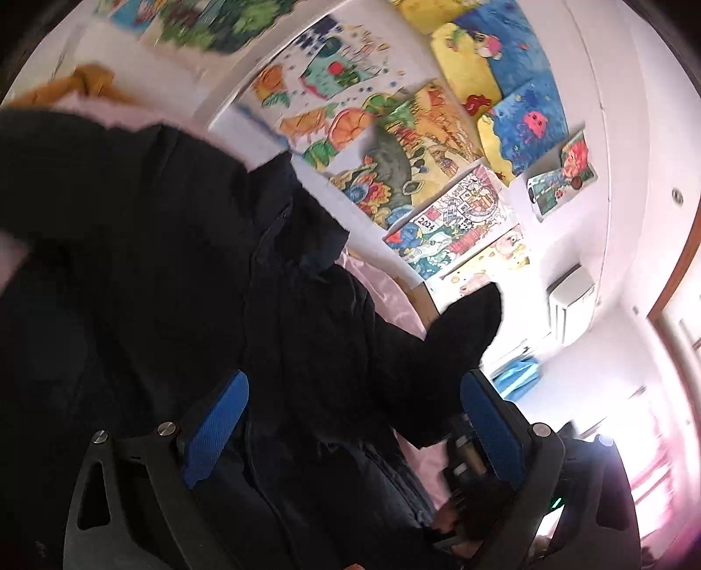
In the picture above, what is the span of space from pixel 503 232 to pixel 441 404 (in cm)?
73.5

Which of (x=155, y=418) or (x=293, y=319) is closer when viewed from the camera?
(x=155, y=418)

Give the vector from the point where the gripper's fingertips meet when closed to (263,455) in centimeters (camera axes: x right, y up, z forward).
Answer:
(-9.6, -13.8, 11.4)

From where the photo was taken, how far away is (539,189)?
2.050 feet

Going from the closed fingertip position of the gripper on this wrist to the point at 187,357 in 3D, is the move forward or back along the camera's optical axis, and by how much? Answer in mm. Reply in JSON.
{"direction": "forward", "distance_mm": 111}

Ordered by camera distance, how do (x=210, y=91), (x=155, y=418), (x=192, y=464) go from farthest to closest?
(x=210, y=91), (x=155, y=418), (x=192, y=464)

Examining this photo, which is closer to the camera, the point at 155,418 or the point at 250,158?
the point at 155,418

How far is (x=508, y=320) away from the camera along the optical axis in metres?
1.271

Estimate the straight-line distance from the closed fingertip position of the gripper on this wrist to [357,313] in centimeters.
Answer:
38.5

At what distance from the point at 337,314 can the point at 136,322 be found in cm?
34.4

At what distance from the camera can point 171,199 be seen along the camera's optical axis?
0.265 m

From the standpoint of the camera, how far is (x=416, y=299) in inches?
32.02

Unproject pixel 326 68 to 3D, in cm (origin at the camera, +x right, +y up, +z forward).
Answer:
(-4.8, 42.8, 37.0)

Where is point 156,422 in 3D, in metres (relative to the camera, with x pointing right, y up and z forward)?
(-0.181, -0.117, 0.180)

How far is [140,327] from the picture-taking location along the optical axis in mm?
204

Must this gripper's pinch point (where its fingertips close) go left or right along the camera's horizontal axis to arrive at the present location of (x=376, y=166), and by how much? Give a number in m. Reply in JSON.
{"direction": "right", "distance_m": 0.056}

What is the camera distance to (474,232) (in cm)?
77.1

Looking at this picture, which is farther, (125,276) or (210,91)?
(210,91)

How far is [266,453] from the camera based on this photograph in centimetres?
24.9

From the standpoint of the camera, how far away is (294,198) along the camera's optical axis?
44.7cm

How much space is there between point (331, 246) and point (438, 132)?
1.191ft

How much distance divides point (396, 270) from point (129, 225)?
2.500 feet

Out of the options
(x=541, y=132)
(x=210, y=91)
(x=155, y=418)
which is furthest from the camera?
(x=541, y=132)

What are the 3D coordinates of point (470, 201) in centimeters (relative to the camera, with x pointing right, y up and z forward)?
(33.2, 26.6, 66.9)

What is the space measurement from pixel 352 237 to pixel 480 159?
0.409 meters

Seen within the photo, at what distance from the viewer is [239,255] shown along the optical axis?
14.10 inches

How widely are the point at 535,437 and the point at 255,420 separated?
11.22 inches
